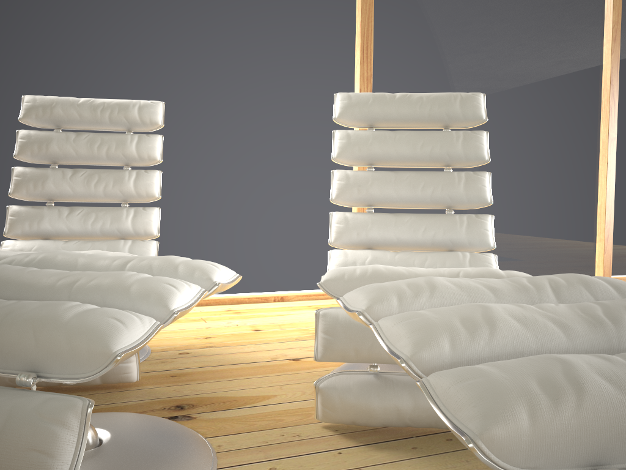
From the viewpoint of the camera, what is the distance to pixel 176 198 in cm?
275

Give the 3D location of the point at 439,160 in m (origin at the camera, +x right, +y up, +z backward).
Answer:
(0.46, 0.21, -1.95)

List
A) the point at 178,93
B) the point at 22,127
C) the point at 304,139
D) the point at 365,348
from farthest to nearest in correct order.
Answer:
the point at 304,139
the point at 178,93
the point at 22,127
the point at 365,348

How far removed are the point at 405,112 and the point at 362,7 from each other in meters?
1.31

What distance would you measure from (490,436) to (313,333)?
1794 mm

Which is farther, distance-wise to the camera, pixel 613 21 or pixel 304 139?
pixel 613 21

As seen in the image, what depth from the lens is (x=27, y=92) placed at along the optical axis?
249 cm

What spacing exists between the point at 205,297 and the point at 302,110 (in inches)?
80.3

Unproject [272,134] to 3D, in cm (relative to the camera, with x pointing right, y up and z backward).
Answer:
(-21, 45, -290)

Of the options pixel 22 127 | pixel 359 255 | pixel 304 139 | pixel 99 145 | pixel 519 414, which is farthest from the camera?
pixel 304 139

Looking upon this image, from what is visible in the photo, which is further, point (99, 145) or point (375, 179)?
point (99, 145)

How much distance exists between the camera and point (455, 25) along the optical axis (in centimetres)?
327

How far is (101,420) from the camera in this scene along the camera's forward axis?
1.21m

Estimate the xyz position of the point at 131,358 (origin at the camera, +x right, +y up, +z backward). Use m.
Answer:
(-0.52, -0.40, -1.55)

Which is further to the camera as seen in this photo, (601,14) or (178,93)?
(601,14)

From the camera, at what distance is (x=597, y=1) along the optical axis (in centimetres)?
365

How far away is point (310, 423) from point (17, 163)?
75.5 inches

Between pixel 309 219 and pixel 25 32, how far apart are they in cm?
164

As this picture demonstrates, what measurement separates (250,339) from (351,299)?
1.36 meters

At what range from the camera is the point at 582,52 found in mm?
3629

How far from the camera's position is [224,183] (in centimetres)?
282

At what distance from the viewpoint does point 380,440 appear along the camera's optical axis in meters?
1.27

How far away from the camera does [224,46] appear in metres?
2.79
